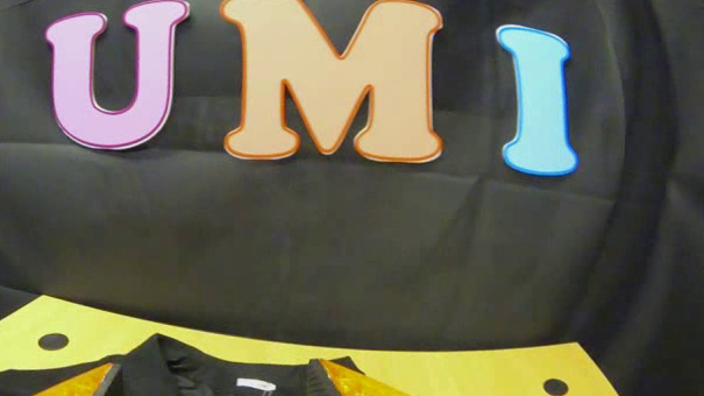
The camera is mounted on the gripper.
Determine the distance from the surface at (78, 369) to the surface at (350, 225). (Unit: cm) The 3D distance between the surface at (78, 369) and the surface at (350, 225) comes to 49.0cm.
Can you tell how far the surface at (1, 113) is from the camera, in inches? Measured from the camera, the surface at (1, 113) is 20.4in away.
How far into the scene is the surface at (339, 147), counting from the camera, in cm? Measured from the camera, the surface at (339, 147) is 61.9cm away.
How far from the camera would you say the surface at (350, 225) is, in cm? The estimated depth of the surface at (350, 225) from the camera is 63.4cm.
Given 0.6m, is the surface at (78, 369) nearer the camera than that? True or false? true
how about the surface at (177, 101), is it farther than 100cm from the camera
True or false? false
